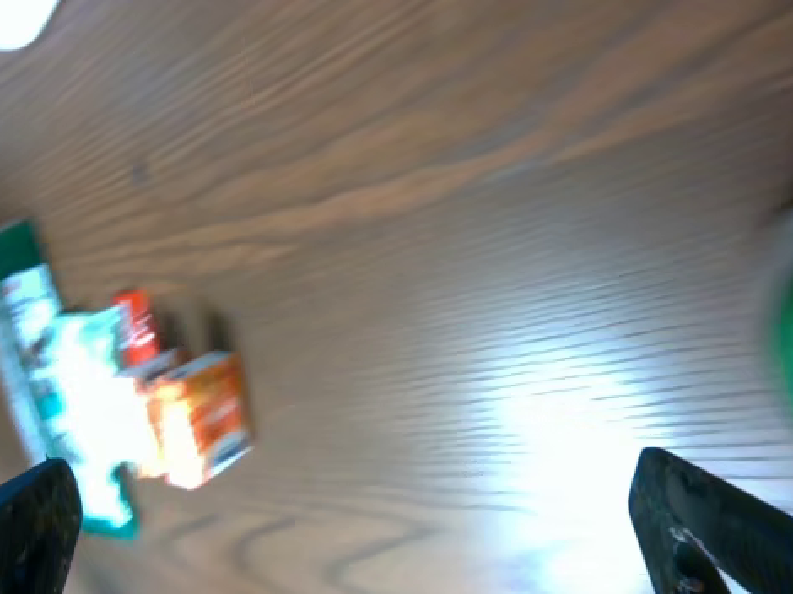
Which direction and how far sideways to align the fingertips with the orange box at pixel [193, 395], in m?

left 0.095 metres

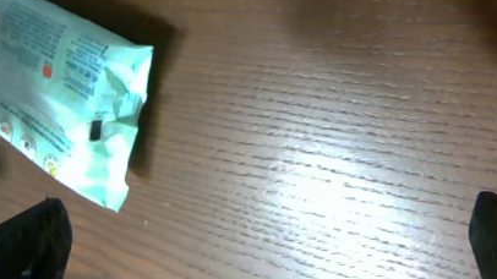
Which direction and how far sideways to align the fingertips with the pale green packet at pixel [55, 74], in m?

left 0.095 metres

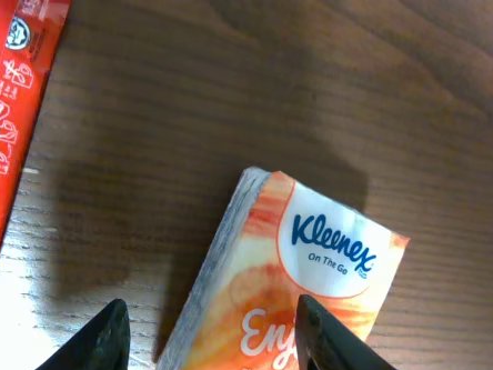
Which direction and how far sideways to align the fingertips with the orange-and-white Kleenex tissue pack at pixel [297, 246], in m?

right 0.024 metres

